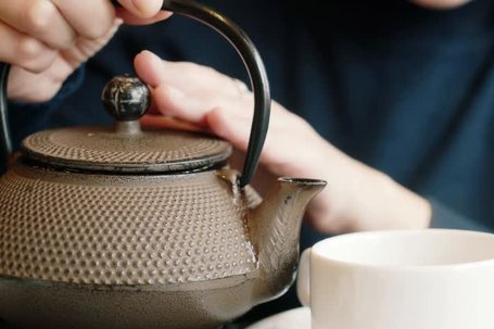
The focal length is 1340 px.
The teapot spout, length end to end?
51 mm.
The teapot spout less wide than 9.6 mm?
no
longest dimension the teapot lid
I'd guess 82 mm.
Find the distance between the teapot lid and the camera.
It's about 544 mm away.
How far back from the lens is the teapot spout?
The teapot spout sits about 541 mm away.
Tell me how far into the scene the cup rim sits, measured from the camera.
The cup rim sits about 474 mm away.
